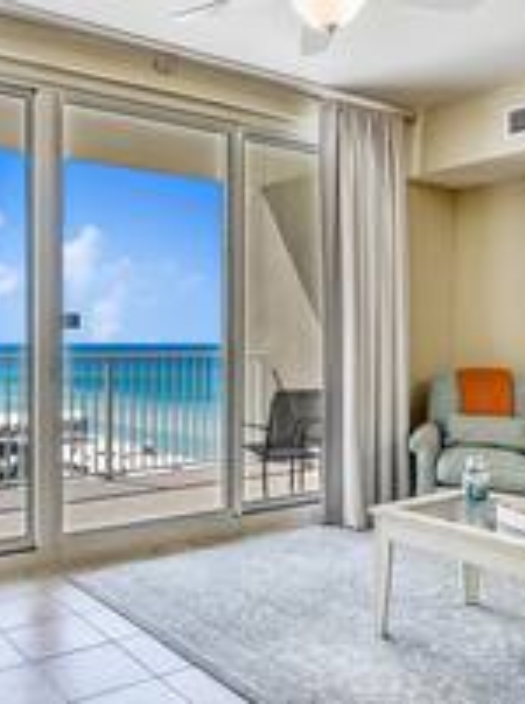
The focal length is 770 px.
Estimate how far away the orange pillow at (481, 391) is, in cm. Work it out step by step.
Edge pixels: (457, 391), (515, 391)
Actual size ≈ 33.6 cm
Size in the image = 515 − 457 = 58 px
Depth = focal length × actual size / size in the image = 770 × 33.6 / 58 = 446.1 cm
